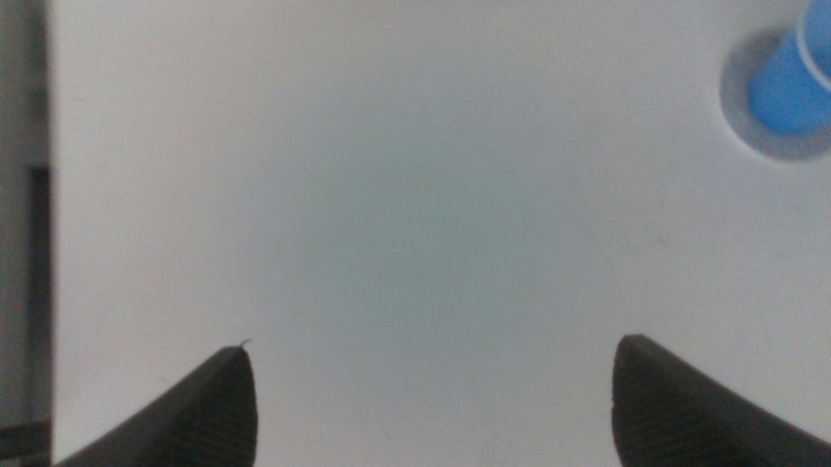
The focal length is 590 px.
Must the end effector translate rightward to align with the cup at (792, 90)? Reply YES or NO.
YES
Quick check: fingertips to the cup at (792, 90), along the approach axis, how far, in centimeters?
25.2
